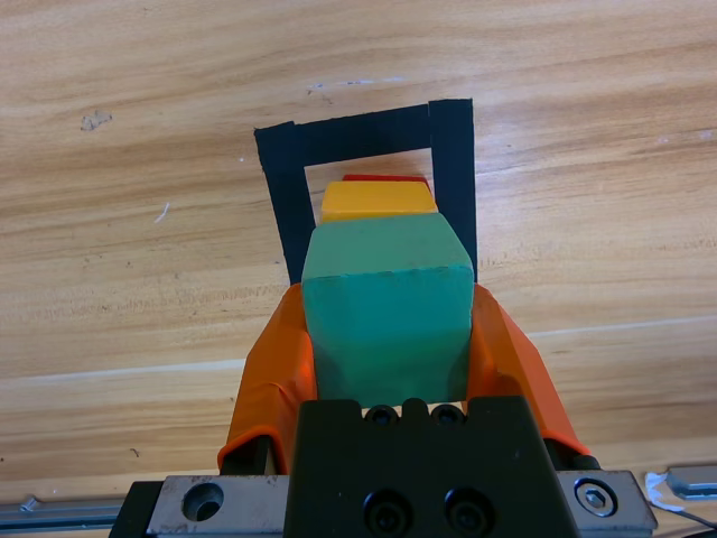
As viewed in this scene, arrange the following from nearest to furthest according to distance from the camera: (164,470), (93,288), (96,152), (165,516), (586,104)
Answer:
(165,516)
(586,104)
(96,152)
(93,288)
(164,470)

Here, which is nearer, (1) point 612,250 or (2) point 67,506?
(1) point 612,250

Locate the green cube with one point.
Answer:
[388, 308]

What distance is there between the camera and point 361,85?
199 mm

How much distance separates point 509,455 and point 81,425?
32.4 centimetres

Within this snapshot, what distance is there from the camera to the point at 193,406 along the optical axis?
287 mm

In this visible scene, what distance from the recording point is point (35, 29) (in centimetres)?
19.6

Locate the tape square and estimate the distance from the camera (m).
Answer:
(285, 191), 0.222 m

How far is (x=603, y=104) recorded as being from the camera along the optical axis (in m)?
0.197

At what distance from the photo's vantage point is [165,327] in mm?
261

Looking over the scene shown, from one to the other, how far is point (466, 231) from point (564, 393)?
0.411ft

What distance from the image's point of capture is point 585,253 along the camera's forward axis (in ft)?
0.748

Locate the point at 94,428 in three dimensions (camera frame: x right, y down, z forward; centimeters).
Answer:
(-18.1, 10.8, 30.0)

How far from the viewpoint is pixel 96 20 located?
7.59 inches

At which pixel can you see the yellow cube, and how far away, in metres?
(378,200), 0.158 metres

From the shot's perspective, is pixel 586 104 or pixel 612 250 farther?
pixel 612 250

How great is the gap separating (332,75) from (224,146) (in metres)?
0.062

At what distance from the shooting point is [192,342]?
265 millimetres

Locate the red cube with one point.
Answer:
(384, 177)

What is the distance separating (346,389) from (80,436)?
27.9 centimetres

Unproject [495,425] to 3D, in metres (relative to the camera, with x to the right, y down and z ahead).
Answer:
(0.023, 0.026, 0.074)
